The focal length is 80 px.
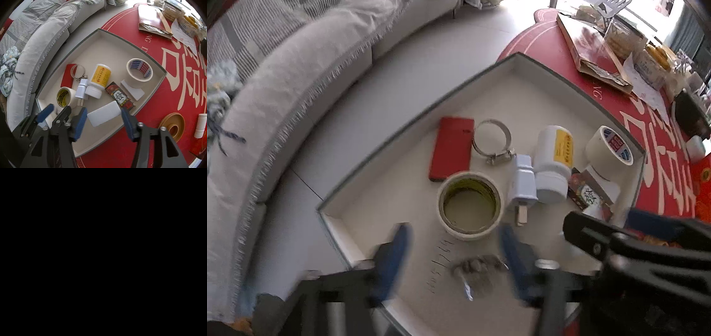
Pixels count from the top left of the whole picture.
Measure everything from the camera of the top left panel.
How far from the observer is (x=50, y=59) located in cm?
65.4

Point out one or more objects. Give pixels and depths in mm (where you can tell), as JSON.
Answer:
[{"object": "box", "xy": [152, 89]}, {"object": "ring clamp", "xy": [77, 72]}, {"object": "sofa cover", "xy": [43, 42], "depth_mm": 460}, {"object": "bottle", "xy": [99, 80], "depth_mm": 142}]

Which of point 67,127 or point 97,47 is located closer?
point 67,127

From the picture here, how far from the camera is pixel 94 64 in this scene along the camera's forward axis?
19.3 centimetres

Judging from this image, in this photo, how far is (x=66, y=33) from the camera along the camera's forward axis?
25.51 inches

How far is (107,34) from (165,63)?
6.65 inches

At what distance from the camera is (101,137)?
152 mm

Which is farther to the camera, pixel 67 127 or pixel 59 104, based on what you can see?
pixel 59 104

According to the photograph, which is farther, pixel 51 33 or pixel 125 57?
pixel 51 33

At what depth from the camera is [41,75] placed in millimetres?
648

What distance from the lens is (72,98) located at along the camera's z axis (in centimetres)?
15.5

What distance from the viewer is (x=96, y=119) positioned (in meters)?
0.118

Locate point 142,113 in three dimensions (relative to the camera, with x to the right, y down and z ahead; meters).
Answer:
(0.081, 0.052, 0.148)

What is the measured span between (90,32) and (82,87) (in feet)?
3.334

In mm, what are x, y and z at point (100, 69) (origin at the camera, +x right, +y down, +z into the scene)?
(-7, -35, 144)

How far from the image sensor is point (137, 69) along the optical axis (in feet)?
0.542

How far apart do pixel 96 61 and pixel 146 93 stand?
0.141 metres

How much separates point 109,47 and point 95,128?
20.6 centimetres
